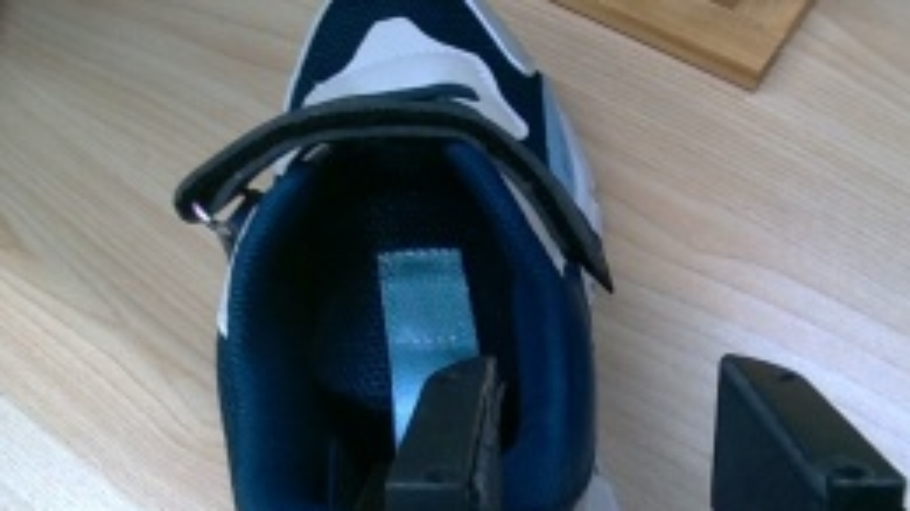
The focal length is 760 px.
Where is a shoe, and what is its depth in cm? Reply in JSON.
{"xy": [414, 246], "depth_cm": 18.3}
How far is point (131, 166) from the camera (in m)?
0.267
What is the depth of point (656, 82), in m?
0.268
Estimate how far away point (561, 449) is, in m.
0.133
